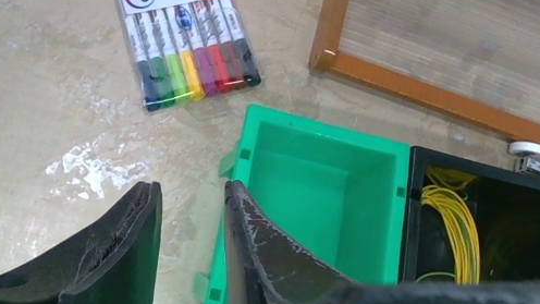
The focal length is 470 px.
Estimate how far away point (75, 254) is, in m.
0.085
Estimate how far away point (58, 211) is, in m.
0.355
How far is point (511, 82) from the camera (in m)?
0.450
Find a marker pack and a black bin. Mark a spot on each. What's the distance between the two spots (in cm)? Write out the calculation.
Marker pack: at (191, 53), depth ≈ 39.3 cm
Black bin: at (512, 199), depth ≈ 36.4 cm
Offset across the image ≈ 28.0 cm
Depth offset = 39.3 - 36.4 = 2.9 cm
Distance = √(offset across the image² + depth offset²) = √(28.0² + 2.9²) = 28.1 cm
